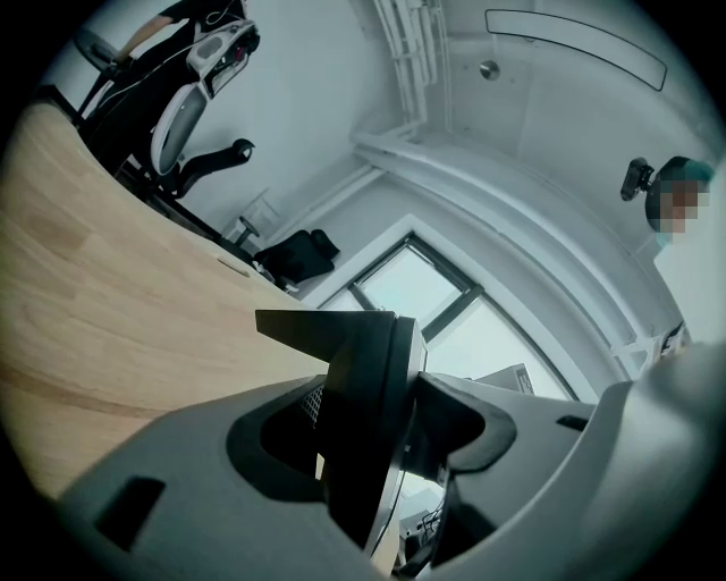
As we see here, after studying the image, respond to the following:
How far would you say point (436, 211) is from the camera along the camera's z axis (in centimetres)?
155.2

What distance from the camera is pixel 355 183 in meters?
1.74

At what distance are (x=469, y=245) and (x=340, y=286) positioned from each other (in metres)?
1.32

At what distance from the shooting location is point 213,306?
27.2cm

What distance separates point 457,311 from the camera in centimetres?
140.5

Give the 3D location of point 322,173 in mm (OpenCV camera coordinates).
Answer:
(-567, -1472, 1861)

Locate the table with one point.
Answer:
(115, 284)

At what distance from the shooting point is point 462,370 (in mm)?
1306

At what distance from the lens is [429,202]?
1.62m

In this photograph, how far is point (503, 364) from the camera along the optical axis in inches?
47.34

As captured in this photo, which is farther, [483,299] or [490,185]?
[483,299]

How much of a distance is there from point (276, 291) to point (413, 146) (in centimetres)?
160.1

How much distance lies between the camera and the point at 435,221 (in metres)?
1.51

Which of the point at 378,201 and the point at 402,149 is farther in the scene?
the point at 378,201

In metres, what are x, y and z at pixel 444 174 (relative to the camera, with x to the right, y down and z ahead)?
(0.661, -1.018, 1.257)

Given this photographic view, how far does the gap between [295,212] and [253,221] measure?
1.791 ft

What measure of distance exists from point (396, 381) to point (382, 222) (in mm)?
1778

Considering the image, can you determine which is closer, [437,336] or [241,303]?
[241,303]
